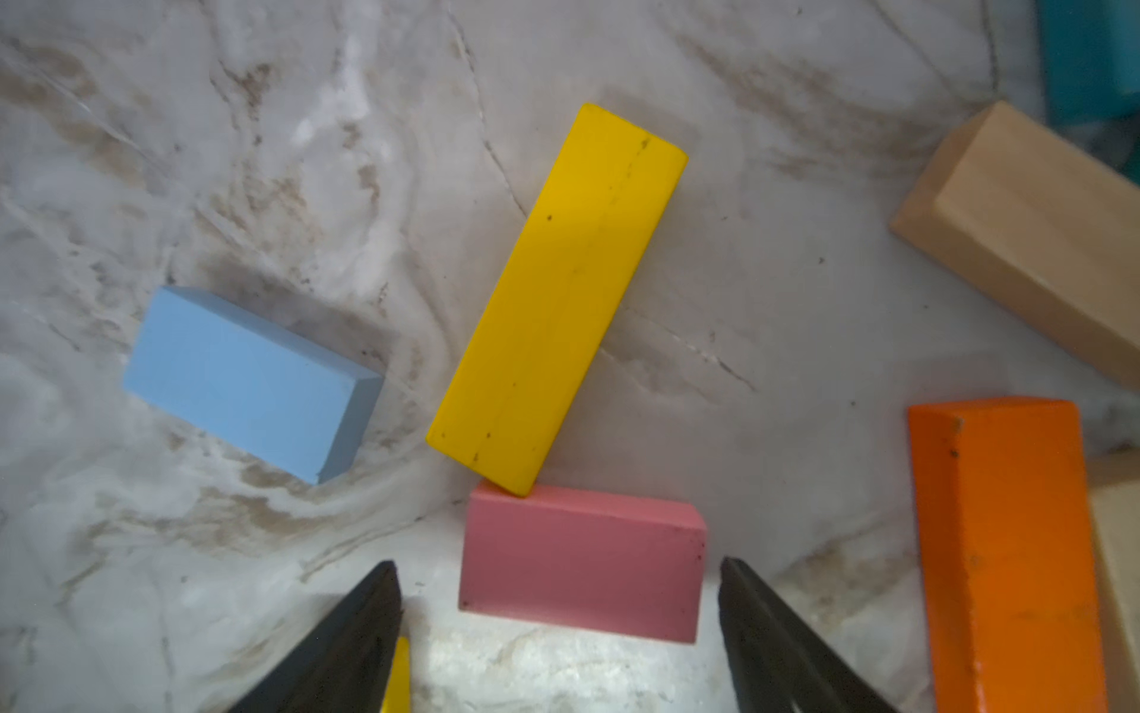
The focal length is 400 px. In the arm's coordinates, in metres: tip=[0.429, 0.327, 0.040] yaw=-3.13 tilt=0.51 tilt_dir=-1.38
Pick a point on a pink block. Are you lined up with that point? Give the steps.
Pink block: at (581, 554)
Spot straight below the gripper: (565, 574)
Offset right in the picture ≈ 0.004 m
Offset up in the picture ≈ 0.005 m
Picture right, in the arm's axes = (cos(yaw), sin(yaw)) = (cos(-3.13), sin(-3.13)) = (-1.000, -0.012)
Picture up, in the arm's axes = (-sin(yaw), cos(yaw)) = (0.012, -1.000)
Move = offset right × picture right + offset up × picture up = 0.004 × (-1.000, -0.012) + 0.005 × (0.012, -1.000) = (-0.004, -0.005) m
New position = tip + move = (0.429, 0.327) + (-0.004, -0.005) = (0.425, 0.322) m
Distance to move = √((-0.004)² + (-0.005)²) = 0.006 m
Lined up (within 0.02 m)? 0.006 < 0.02, so yes
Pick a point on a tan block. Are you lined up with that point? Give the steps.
Tan block: at (1035, 240)
Spot straight below the gripper: (565, 574)
Offset right in the picture ≈ 0.109 m
Offset up in the picture ≈ 0.076 m
Picture right, in the arm's axes = (cos(yaw), sin(yaw)) = (cos(-3.13), sin(-3.13)) = (-1.000, -0.012)
Picture up, in the arm's axes = (-sin(yaw), cos(yaw)) = (0.012, -1.000)
Move = offset right × picture right + offset up × picture up = 0.109 × (-1.000, -0.012) + 0.076 × (0.012, -1.000) = (-0.108, -0.077) m
New position = tip + move = (0.429, 0.327) + (-0.108, -0.077) = (0.321, 0.250) m
Distance to move = √((-0.108)² + (-0.077)²) = 0.133 m
Lined up (within 0.02 m)? 0.133 ≥ 0.02, so no
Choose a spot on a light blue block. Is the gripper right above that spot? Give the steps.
Light blue block: at (247, 384)
Spot straight below the gripper: (565, 574)
Offset right in the picture ≈ -0.083 m
Offset up in the picture ≈ 0.043 m
Picture right, in the arm's axes = (cos(yaw), sin(yaw)) = (cos(-3.13), sin(-3.13)) = (-1.000, -0.012)
Picture up, in the arm's axes = (-sin(yaw), cos(yaw)) = (0.012, -1.000)
Move = offset right × picture right + offset up × picture up = -0.083 × (-1.000, -0.012) + 0.043 × (0.012, -1.000) = (0.084, -0.042) m
New position = tip + move = (0.429, 0.327) + (0.084, -0.042) = (0.513, 0.285) m
Distance to move = √(0.084² + (-0.042)²) = 0.094 m
Lined up (within 0.02 m)? 0.094 ≥ 0.02, so no
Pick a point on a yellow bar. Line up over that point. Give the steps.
Yellow bar: at (556, 296)
Spot straight below the gripper: (565, 574)
Offset right in the picture ≈ -0.002 m
Offset up in the picture ≈ 0.064 m
Picture right, in the arm's axes = (cos(yaw), sin(yaw)) = (cos(-3.13), sin(-3.13)) = (-1.000, -0.012)
Picture up, in the arm's axes = (-sin(yaw), cos(yaw)) = (0.012, -1.000)
Move = offset right × picture right + offset up × picture up = -0.002 × (-1.000, -0.012) + 0.064 × (0.012, -1.000) = (0.003, -0.064) m
New position = tip + move = (0.429, 0.327) + (0.003, -0.064) = (0.432, 0.263) m
Distance to move = √(0.003² + (-0.064)²) = 0.064 m
Already lined up (within 0.02 m)? 0.064 ≥ 0.02, so no
